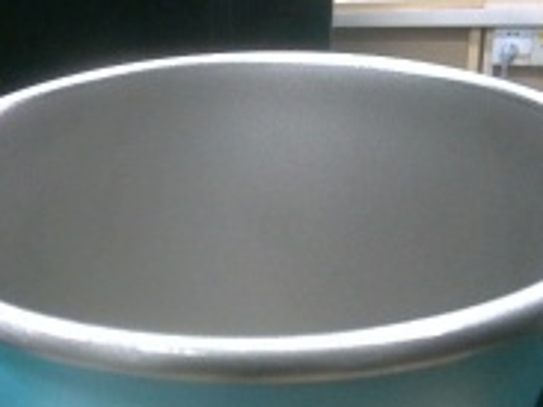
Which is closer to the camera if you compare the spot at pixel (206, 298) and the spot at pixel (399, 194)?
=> the spot at pixel (399, 194)
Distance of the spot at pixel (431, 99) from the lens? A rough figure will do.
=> 11 cm
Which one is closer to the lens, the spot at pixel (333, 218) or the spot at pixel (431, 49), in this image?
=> the spot at pixel (333, 218)
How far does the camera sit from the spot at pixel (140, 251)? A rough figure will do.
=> 13 cm
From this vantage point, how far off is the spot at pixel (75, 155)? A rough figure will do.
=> 11 cm
